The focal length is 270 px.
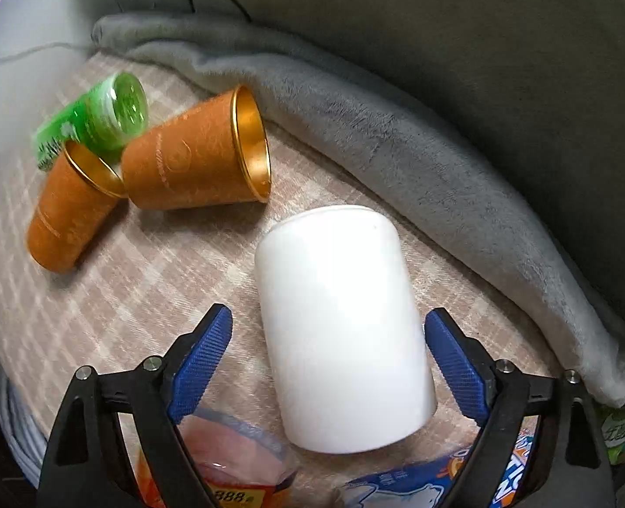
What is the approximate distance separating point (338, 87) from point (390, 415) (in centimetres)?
17.5

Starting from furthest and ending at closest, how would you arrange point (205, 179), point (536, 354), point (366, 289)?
1. point (536, 354)
2. point (205, 179)
3. point (366, 289)

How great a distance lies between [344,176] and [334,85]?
6.4 centimetres

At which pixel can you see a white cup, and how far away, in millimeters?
(343, 328), 91 millimeters

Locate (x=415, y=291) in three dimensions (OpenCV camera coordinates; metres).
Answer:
(0.067, 0.025, 0.166)

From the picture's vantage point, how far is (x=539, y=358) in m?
0.148

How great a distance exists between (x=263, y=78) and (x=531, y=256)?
0.208 m

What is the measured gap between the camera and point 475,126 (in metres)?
0.131

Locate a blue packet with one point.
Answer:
(416, 493)

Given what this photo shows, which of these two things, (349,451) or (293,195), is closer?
(349,451)

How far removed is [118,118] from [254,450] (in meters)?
0.264

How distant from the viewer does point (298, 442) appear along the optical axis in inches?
3.51

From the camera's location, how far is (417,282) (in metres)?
0.167

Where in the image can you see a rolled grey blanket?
(411, 152)

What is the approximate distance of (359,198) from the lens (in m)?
0.179

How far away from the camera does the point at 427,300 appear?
16.3 centimetres

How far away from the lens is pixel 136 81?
0.548 ft

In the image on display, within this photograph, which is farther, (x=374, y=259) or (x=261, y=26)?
(x=261, y=26)

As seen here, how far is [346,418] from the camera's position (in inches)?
3.23

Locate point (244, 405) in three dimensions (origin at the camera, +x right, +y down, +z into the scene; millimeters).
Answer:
(-44, 96, 148)
